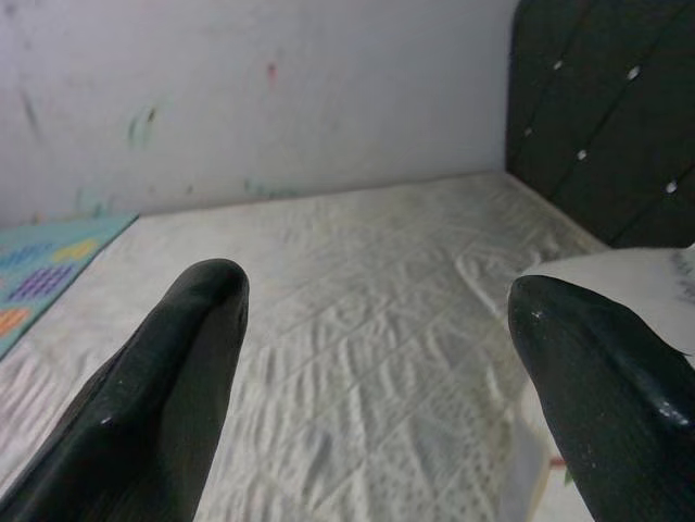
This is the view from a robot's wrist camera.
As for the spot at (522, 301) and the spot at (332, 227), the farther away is the spot at (332, 227).
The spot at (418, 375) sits 27.2 inches from the camera.
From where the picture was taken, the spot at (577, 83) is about 38.7 inches away.
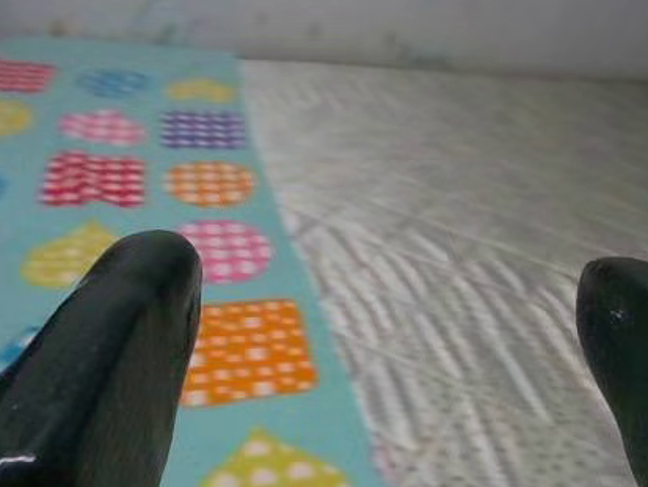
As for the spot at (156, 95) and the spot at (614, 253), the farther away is the spot at (156, 95).
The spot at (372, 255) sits 31.6 inches from the camera.
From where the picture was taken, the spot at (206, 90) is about 46.1 inches away.
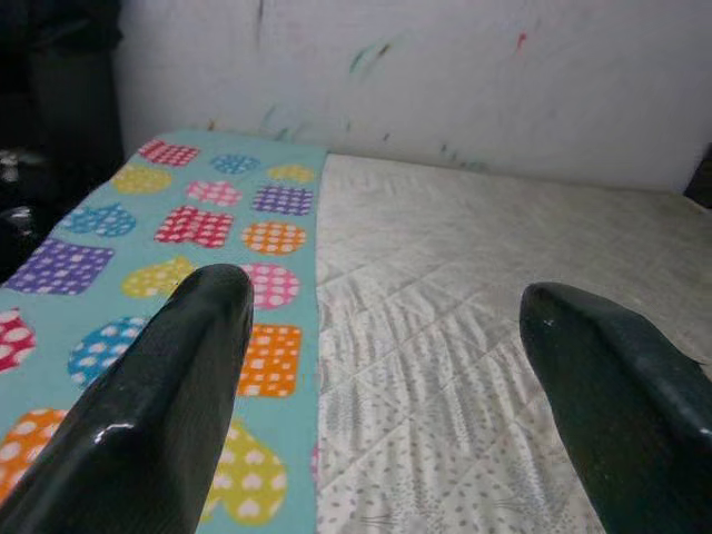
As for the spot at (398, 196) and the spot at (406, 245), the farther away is the spot at (398, 196).
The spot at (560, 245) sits 41.7 inches from the camera.
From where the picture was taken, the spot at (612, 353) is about 2.8 inches away.
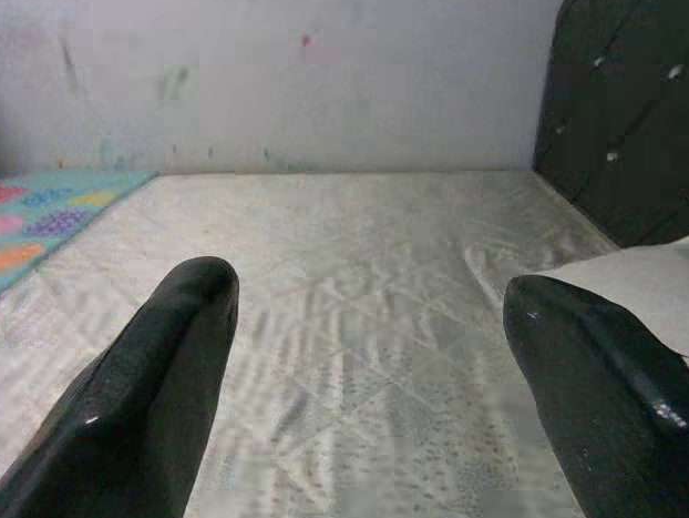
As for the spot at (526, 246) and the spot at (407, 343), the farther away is the spot at (526, 246).
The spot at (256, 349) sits 27.6 inches from the camera.
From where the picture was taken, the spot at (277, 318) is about 30.4 inches away.
